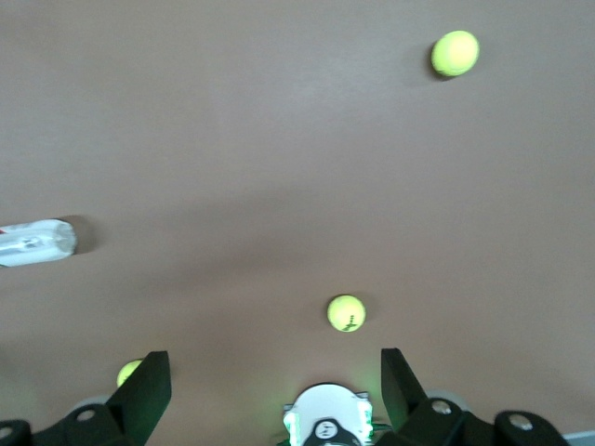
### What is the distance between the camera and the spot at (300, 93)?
~61.5 centimeters

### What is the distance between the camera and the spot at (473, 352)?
~75.1 centimeters

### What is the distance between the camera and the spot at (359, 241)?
~68.6 centimeters

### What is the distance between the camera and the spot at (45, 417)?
~79.0 centimeters

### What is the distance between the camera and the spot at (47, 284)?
~70.9 centimeters

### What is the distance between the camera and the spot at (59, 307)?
~72.2 centimeters

